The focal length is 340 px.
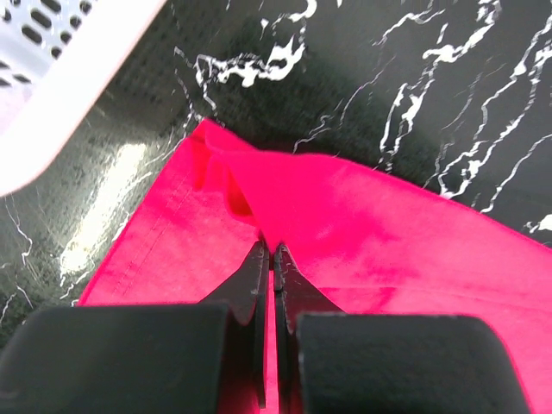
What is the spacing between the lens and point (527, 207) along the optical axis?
0.837 ft

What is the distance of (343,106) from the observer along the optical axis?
0.701ft

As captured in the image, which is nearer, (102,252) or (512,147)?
(102,252)

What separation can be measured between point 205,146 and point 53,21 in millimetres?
98

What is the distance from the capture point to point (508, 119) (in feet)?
0.766

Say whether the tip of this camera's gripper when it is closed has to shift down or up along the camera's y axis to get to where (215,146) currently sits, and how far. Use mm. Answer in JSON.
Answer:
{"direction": "up", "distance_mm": 58}

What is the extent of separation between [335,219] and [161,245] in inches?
4.72

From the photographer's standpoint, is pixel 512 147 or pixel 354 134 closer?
pixel 354 134

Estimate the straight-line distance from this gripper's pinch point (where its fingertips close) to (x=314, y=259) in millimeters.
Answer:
99

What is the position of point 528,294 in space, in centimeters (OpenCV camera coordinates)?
(20.3, 6.8, 26.9)

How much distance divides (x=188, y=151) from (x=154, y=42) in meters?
0.063

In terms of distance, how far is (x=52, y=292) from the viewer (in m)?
0.217

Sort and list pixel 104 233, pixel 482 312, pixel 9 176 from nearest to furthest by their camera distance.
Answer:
1. pixel 9 176
2. pixel 104 233
3. pixel 482 312

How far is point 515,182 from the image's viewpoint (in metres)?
0.247

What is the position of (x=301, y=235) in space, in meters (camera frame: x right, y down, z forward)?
(0.017, 0.018, 0.239)

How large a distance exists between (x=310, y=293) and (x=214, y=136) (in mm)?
138

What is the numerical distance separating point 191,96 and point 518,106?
0.222m

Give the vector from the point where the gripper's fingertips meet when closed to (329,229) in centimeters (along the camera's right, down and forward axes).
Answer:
(4.0, -0.5, 9.2)

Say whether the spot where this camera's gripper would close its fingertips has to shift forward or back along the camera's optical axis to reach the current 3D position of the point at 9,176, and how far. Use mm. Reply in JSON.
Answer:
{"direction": "back", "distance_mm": 48}

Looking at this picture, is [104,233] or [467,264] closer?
[104,233]

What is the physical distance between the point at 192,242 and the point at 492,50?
23.4 cm

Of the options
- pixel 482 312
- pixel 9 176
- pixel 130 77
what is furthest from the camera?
pixel 482 312

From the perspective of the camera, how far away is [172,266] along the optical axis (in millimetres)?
222

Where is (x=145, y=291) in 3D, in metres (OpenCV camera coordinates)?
(-0.088, 0.055, 0.223)

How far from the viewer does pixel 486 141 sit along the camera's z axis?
9.26 inches

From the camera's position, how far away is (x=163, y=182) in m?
0.205

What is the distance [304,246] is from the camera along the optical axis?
24.0 cm
